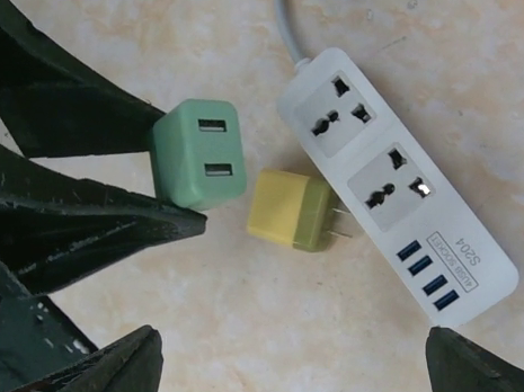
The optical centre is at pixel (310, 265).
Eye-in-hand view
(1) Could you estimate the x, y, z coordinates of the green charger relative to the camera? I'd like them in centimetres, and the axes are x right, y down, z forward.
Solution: (-4.5, -4.8, 19.1)
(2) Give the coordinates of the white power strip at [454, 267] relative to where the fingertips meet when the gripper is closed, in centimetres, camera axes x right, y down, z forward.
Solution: (7.6, -2.0, 9.3)
